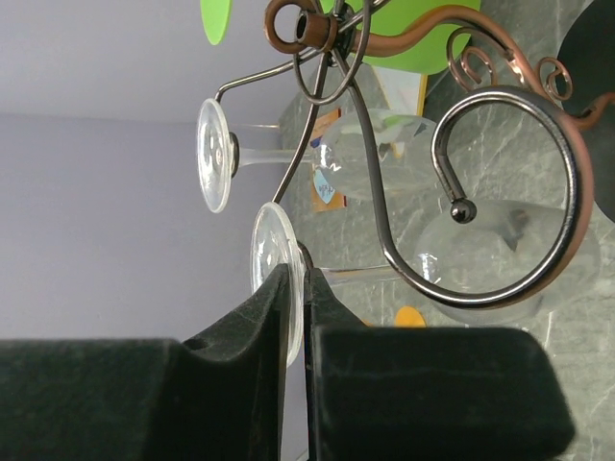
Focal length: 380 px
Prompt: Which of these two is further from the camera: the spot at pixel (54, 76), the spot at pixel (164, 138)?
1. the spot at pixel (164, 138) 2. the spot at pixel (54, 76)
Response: 1

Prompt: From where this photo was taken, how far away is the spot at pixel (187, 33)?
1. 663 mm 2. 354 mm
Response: 1

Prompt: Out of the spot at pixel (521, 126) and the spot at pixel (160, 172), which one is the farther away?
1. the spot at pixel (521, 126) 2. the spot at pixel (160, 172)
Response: 2

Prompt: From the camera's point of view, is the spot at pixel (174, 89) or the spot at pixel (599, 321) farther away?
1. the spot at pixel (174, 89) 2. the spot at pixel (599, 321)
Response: 1

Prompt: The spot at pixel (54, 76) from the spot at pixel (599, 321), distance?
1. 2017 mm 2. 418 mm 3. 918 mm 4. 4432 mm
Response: 3

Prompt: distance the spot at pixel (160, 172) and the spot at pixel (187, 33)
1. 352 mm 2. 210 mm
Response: 1

